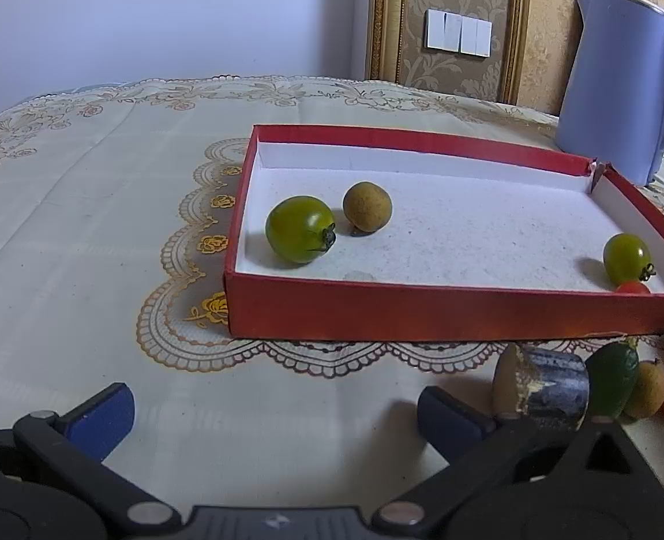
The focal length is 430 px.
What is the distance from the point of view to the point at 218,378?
6.13 inches

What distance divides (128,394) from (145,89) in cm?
55.2

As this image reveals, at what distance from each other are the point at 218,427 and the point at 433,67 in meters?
0.92

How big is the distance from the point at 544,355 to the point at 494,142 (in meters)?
0.23

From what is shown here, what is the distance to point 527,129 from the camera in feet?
1.72

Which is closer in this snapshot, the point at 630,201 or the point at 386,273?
the point at 386,273

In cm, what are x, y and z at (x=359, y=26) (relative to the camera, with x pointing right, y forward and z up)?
(7.2, 81.5, 51.8)

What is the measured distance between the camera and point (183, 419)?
139mm

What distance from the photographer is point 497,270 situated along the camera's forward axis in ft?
0.76

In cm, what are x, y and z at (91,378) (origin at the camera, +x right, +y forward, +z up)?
(-9.4, 14.6, -4.3)

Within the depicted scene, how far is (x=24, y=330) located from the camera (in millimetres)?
160

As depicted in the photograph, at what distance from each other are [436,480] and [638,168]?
1.708 ft

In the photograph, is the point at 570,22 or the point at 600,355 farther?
the point at 570,22

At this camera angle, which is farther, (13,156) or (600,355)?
(13,156)

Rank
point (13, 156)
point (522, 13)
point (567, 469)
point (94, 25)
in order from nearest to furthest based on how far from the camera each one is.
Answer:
point (567, 469), point (13, 156), point (94, 25), point (522, 13)

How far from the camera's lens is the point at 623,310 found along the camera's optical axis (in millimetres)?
178

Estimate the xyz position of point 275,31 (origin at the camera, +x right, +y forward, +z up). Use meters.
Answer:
(-0.107, 0.818, 0.514)

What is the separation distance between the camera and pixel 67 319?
0.17 metres

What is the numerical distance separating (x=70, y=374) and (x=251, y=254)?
109 millimetres

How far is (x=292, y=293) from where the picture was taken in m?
0.16

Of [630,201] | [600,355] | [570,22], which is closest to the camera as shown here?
[600,355]

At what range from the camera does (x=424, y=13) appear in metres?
0.79

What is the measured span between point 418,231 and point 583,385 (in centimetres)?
14.5
